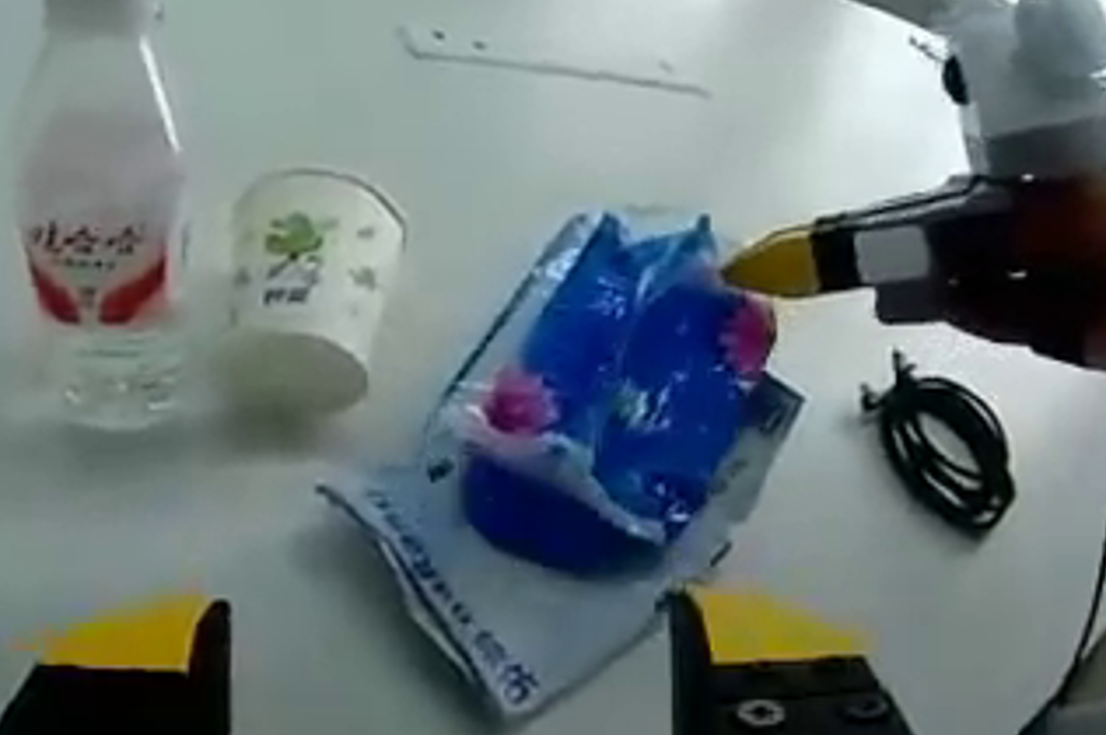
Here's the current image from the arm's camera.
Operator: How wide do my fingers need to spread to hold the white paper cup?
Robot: 57 millimetres.
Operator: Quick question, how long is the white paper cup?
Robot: 94 millimetres.
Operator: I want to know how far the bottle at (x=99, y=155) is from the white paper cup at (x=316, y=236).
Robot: 106 millimetres.
